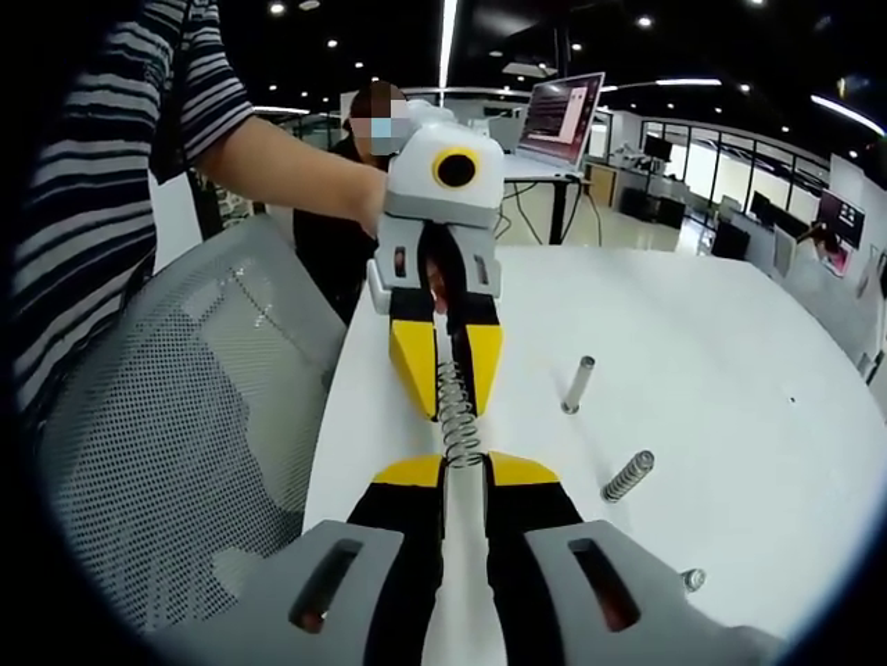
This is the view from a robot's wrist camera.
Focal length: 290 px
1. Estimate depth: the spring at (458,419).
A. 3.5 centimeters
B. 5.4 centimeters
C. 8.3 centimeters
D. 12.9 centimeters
D.
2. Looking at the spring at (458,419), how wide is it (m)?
0.016 meters
